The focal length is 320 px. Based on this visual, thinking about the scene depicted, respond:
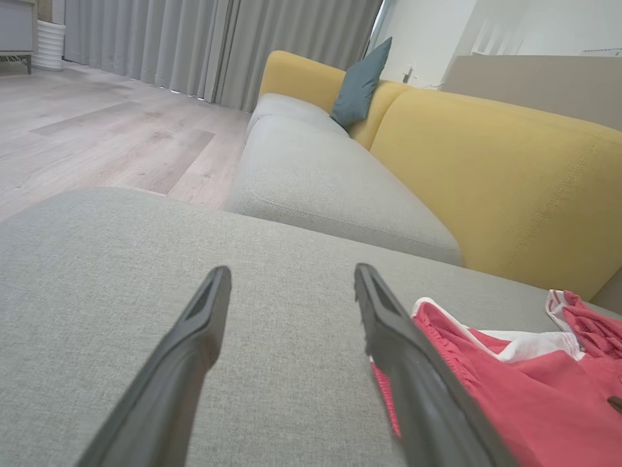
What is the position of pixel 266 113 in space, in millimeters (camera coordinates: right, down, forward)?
(-238, -642, 1706)

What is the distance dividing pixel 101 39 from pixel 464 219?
12.858 ft

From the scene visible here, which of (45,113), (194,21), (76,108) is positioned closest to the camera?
(45,113)

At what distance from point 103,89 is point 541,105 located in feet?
9.583

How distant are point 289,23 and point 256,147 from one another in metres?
2.985

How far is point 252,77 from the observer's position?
11.345 feet

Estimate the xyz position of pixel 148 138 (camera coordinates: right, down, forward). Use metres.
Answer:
(-0.930, -0.546, 1.772)

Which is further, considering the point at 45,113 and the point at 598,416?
the point at 45,113

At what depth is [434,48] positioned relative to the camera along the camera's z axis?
1.987 meters

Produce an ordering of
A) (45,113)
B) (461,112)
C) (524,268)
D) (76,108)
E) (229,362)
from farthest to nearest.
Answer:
(76,108) > (45,113) > (461,112) > (524,268) > (229,362)

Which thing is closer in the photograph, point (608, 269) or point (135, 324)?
point (135, 324)

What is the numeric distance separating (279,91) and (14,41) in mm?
1934

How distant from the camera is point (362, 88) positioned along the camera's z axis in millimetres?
1826

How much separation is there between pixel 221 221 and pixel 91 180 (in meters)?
1.027

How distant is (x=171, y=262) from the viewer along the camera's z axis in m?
0.313

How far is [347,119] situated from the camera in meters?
1.943

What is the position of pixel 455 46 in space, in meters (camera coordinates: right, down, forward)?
(0.766, -0.996, 1.747)

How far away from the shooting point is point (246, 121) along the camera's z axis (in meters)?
3.086

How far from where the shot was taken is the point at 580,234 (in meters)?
0.680

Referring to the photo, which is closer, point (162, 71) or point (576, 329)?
point (576, 329)

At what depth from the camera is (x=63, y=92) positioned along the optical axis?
2.070 meters

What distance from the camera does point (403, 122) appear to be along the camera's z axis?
1.397 meters

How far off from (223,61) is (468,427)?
3897 millimetres
